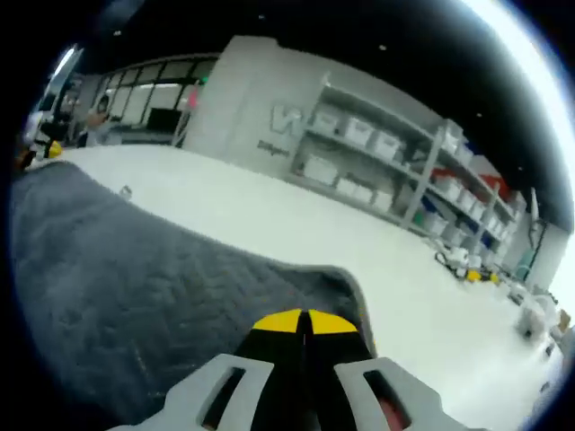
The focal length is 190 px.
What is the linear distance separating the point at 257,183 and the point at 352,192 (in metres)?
1.79

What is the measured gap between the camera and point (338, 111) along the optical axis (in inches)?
86.29

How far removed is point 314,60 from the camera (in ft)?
6.59

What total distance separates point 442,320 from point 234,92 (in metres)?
2.94

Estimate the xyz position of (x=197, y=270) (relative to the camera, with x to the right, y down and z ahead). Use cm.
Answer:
(-9.9, 4.5, 16.2)

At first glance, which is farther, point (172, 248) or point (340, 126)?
point (340, 126)

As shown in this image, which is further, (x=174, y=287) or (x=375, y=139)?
(x=375, y=139)

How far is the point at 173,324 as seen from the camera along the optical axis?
0.10 m

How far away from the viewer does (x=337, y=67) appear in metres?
2.04

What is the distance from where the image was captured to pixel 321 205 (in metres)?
0.67

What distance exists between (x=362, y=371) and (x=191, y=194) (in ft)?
1.28

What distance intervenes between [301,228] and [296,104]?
2476 mm

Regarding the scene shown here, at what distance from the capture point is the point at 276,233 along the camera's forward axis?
316 millimetres

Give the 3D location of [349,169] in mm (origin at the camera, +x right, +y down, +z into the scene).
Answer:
(668, -739, 2464)

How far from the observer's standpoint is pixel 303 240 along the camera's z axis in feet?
1.08

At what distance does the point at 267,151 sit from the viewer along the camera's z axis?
2.45 metres

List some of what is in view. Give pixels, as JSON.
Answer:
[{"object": "person", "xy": [99, 121]}, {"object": "towel", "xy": [126, 278]}]

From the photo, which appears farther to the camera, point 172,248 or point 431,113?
point 431,113
